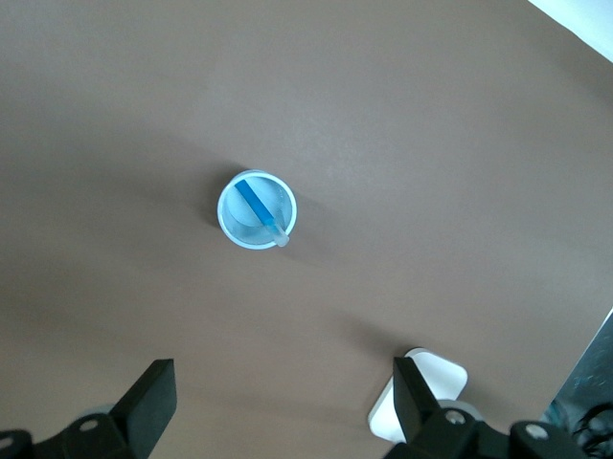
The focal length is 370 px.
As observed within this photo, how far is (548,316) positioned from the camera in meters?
0.624

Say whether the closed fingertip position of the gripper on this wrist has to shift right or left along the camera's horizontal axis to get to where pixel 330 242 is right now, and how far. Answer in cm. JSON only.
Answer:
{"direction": "right", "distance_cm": 4.3}

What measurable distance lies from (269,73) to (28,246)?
15.39 inches

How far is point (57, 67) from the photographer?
444 millimetres

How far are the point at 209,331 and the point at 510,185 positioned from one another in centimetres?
50.5

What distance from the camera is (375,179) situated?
0.530 metres

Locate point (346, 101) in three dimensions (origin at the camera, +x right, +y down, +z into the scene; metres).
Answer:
(0.051, -0.175, 0.500)

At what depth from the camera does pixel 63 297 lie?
506 mm

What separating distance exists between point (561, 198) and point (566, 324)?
225 mm

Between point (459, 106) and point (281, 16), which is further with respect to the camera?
point (459, 106)

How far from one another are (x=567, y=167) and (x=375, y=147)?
1.019 ft

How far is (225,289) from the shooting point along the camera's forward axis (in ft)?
1.758

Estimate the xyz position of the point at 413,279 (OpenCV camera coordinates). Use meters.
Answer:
(0.162, 0.076, 0.574)

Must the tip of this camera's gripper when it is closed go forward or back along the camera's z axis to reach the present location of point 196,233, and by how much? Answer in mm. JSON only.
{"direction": "forward", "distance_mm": 349}

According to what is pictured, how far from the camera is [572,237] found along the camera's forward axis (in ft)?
1.960

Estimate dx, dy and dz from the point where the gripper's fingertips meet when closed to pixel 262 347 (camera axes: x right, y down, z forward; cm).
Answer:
(-5.9, 11.8, 40.1)

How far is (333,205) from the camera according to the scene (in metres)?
0.530

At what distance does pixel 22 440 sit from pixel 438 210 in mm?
537

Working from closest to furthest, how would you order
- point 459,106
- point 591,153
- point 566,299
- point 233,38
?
1. point 233,38
2. point 459,106
3. point 591,153
4. point 566,299

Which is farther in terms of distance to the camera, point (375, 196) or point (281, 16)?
point (375, 196)

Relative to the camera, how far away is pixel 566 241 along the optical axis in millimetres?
597

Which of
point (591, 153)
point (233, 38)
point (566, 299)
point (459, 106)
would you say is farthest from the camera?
point (566, 299)

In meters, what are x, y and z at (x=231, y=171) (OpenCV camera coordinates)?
(-0.105, -0.080, 0.500)

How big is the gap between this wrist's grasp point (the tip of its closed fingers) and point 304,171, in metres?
0.378

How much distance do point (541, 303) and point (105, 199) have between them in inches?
27.19

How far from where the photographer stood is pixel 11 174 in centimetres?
46.3

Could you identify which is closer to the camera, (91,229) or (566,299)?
(91,229)
